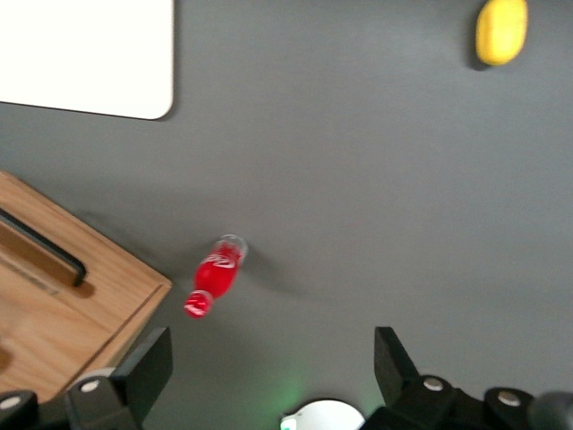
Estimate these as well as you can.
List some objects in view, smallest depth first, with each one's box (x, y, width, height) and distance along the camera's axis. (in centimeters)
wooden drawer cabinet: [0, 171, 171, 230], 39.9 cm
yellow corn toy: [475, 0, 52, 65], 42.0 cm
red coca-cola bottle: [184, 235, 64, 83], 46.5 cm
white rectangular board: [0, 0, 174, 119], 49.6 cm

